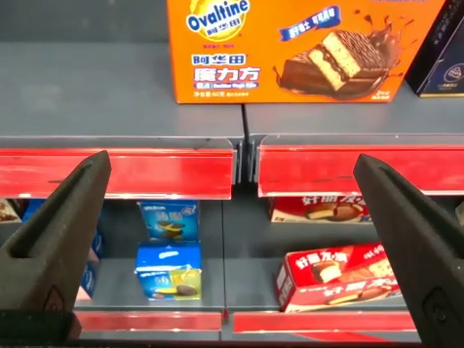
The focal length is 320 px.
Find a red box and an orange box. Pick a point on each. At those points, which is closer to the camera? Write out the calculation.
Red box: at (328, 278), depth ≈ 48.6 cm
Orange box: at (305, 50), depth ≈ 23.4 cm
Compare the depths: 23.4 < 48.6
Closer to the camera: orange box
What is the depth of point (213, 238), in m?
0.648
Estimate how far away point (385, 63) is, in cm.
24.2
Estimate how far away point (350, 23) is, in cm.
22.0
